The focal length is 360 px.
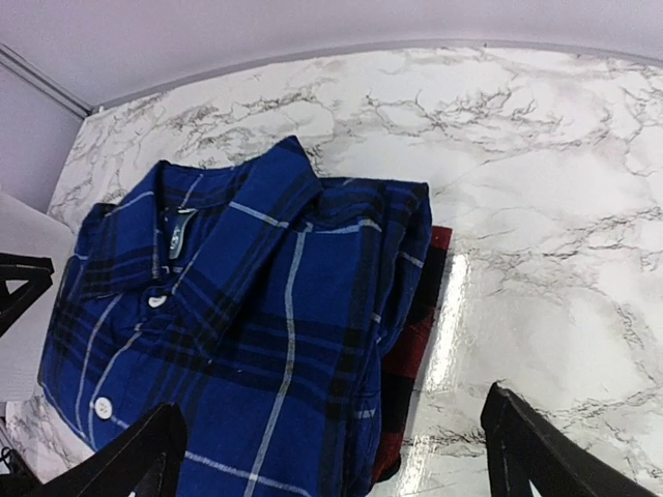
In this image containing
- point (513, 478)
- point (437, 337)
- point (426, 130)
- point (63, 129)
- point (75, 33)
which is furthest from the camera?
point (63, 129)

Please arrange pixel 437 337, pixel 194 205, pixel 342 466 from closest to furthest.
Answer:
1. pixel 342 466
2. pixel 194 205
3. pixel 437 337

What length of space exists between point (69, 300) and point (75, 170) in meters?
0.493

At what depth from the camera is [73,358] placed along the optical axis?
190 mm

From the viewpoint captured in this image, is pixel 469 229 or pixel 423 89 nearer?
pixel 469 229

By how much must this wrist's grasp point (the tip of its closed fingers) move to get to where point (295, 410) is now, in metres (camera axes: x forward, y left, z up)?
(0.049, 0.013, -0.019)

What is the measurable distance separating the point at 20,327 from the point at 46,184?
1.186ft

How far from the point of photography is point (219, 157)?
1.322ft

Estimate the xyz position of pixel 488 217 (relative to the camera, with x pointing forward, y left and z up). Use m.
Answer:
(0.267, -0.133, 0.022)

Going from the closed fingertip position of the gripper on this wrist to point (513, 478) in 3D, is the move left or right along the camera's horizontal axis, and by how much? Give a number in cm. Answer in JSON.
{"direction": "right", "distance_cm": 5.2}

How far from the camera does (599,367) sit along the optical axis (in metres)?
0.199

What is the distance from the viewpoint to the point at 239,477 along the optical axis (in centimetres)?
13.7

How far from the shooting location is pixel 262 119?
395 mm

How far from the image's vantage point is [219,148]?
0.409 meters

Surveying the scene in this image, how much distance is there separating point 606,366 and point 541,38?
33.0 centimetres

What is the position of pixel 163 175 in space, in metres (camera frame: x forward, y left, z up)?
(0.246, 0.120, 0.053)

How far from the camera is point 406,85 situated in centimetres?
33.6

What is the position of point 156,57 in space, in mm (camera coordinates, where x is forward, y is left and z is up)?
(472, 264, 300)

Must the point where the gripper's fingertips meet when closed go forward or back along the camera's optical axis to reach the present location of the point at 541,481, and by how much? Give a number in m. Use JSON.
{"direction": "back", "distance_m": 0.035}

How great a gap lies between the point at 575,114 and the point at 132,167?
1.859 ft

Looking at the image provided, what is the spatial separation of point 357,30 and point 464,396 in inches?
15.46

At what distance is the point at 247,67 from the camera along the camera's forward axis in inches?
17.43

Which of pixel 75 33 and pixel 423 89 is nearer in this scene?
pixel 423 89

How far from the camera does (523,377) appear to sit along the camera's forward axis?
0.724 feet

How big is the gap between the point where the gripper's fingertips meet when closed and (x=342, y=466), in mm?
57

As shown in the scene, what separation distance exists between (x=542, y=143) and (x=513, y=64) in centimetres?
10.0

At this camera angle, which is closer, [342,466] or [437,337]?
[342,466]
